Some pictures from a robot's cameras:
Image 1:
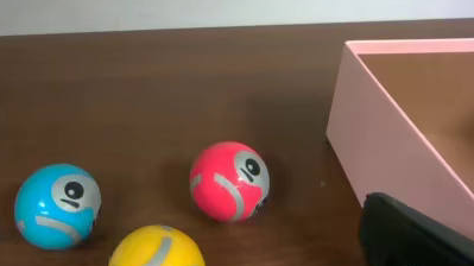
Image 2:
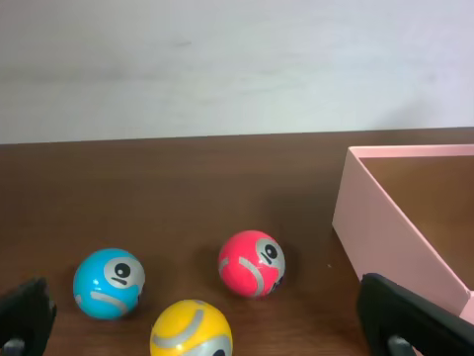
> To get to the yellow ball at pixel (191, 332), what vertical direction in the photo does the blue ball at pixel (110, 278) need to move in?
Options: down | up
down
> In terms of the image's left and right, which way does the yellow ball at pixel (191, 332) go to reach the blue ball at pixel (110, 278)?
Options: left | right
left
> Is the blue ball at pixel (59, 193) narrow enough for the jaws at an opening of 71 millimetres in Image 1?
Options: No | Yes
Yes
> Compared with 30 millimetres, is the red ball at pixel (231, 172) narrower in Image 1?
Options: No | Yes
No
